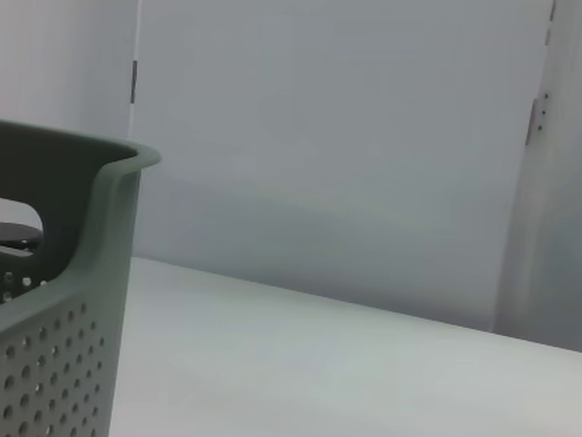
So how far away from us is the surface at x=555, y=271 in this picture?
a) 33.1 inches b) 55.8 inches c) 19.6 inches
a
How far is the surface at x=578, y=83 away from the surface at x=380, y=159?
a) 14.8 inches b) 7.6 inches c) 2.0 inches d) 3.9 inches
b
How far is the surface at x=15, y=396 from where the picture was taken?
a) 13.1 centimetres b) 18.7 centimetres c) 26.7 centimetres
c
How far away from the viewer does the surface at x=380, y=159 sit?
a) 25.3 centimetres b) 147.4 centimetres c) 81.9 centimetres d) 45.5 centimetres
c
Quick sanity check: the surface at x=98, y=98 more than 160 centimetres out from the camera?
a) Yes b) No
b
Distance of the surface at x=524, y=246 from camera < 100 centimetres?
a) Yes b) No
a
